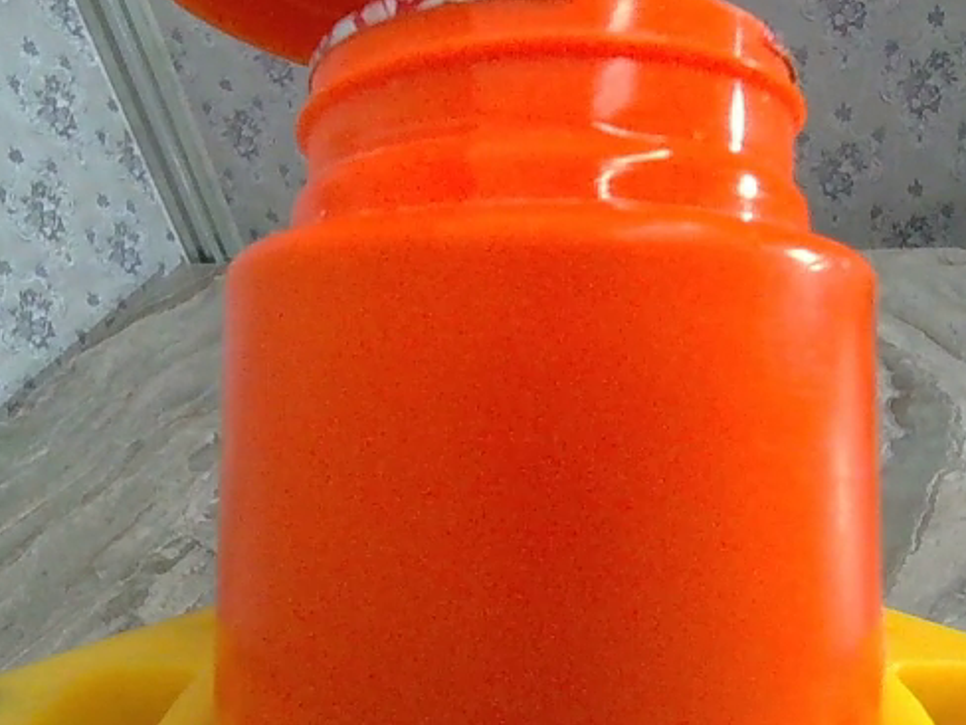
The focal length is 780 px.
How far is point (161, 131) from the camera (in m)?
0.710
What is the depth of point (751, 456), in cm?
4.5
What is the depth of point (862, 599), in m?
0.052
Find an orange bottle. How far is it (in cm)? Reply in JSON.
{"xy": [551, 545], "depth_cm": 4.2}
